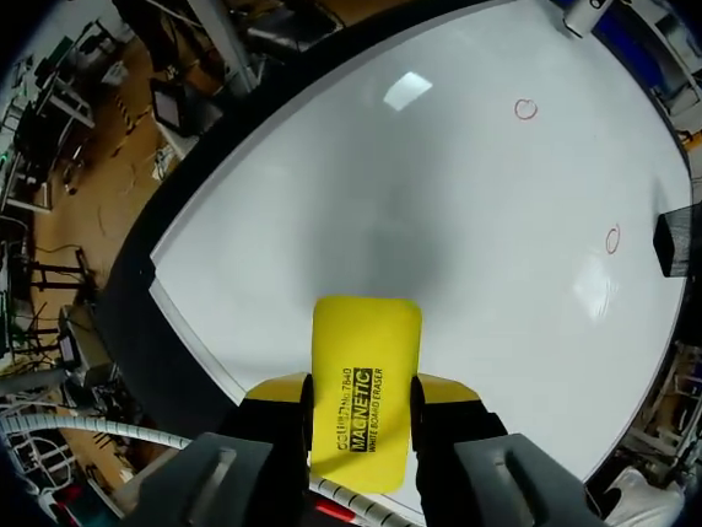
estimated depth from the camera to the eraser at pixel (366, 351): 9.8 centimetres
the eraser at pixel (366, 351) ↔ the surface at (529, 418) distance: 19.6 centimetres
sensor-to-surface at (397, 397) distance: 9.4 centimetres
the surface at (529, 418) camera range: 16.0 centimetres
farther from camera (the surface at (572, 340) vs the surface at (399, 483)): The surface at (572, 340)
